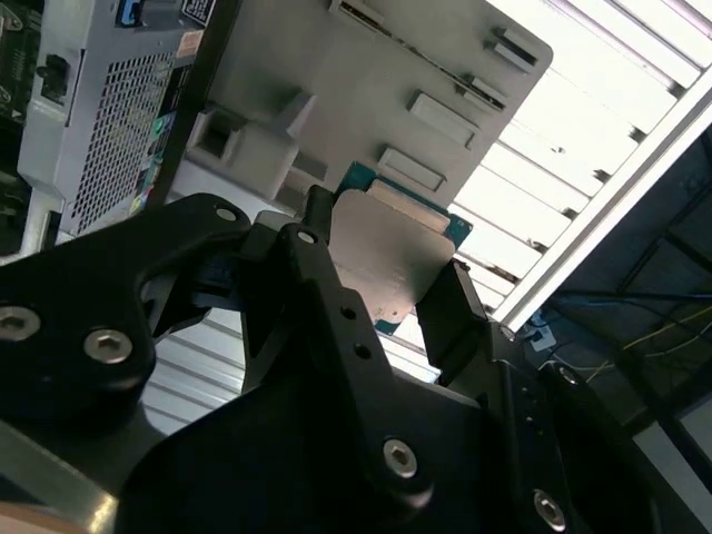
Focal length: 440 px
The distance from the camera to point <564, 263> is 16.3 inches.
Seen from the camera, the cpu at <384, 256> lies at a depth of 5.6 inches.
The real-world distance between point <660, 412> and the cpu at <384, 256> is approximately 61.0 inches.
Of the two, point <200, 304> and point <645, 263>, the farther is point <645, 263>.
The depth of point <616, 364> is 57.8 inches.
The straight-line distance between point <80, 95> and point <645, 263> is 58.3 inches.
The estimated distance from point <42, 296> to point <564, 263> is 16.8 inches.
